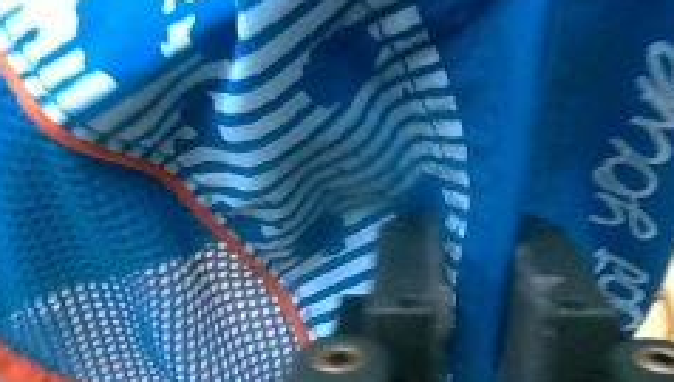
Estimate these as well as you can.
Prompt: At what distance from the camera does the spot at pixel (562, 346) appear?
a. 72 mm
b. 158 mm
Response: a. 72 mm

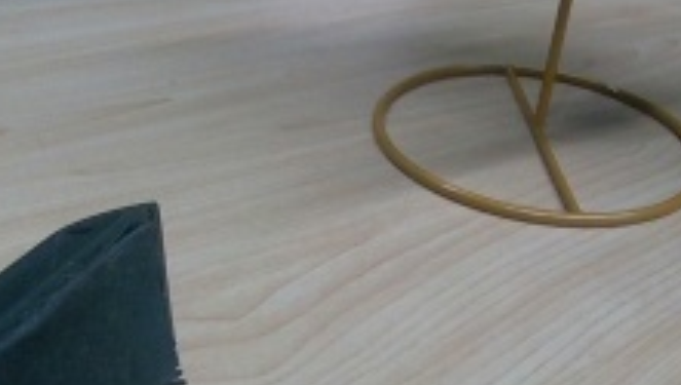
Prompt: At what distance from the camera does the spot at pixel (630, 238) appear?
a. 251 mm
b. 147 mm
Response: a. 251 mm

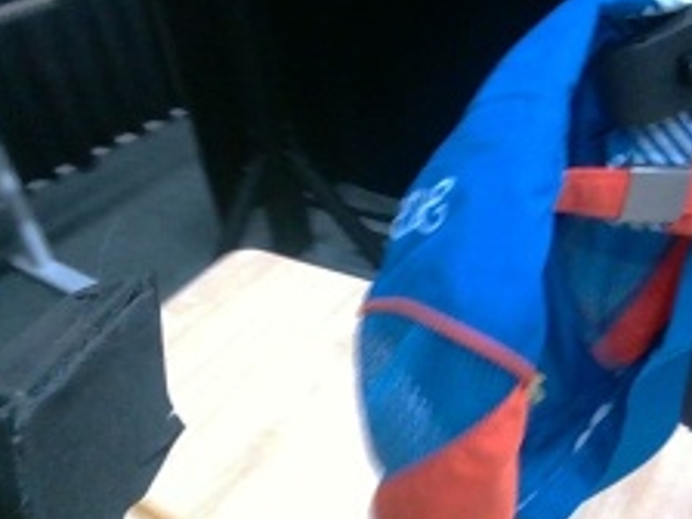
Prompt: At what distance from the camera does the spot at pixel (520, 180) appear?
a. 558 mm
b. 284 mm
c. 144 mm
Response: c. 144 mm

